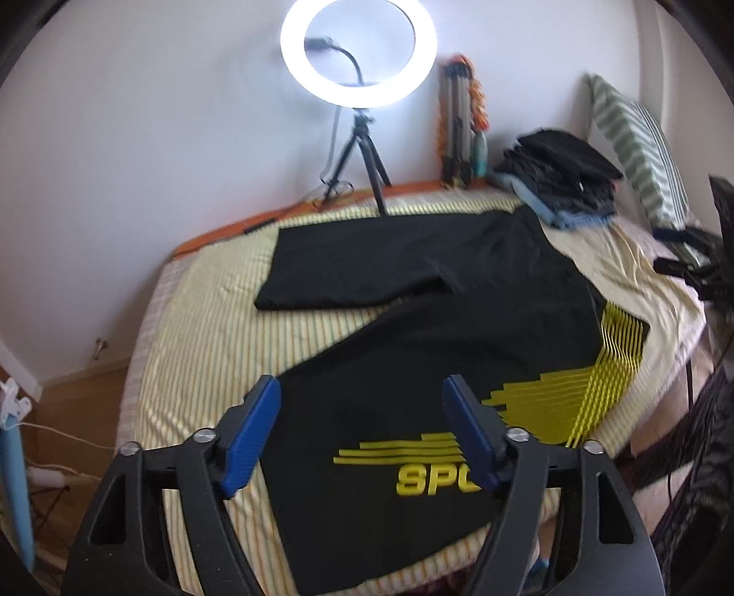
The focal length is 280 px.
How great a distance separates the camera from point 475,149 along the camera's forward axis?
522mm

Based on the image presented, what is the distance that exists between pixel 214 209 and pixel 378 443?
569 millimetres

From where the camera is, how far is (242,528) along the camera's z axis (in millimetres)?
158

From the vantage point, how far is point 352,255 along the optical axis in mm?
390

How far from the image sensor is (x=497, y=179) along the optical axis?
1.897 feet

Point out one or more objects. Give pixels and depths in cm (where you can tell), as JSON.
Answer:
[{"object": "black pants", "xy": [440, 321], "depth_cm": 29.0}, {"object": "striped pillow", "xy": [633, 147]}, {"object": "striped bedsheet", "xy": [197, 339], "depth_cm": 31.4}]

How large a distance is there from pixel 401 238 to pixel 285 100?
14.48 inches

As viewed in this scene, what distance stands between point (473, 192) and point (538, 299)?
1.179ft

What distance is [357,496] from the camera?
0.588 feet

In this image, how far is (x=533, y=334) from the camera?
266mm

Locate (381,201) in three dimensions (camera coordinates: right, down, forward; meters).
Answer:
(0.035, -0.186, 0.485)

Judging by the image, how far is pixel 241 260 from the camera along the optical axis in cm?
43.0

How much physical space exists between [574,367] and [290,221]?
0.501m

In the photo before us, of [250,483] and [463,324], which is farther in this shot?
[463,324]

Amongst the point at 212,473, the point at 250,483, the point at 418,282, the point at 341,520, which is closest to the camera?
the point at 212,473

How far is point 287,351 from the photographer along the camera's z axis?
29.1cm

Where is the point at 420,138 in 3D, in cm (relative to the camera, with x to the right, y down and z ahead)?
(13.2, -37.6, 55.1)

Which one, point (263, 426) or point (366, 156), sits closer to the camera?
point (263, 426)
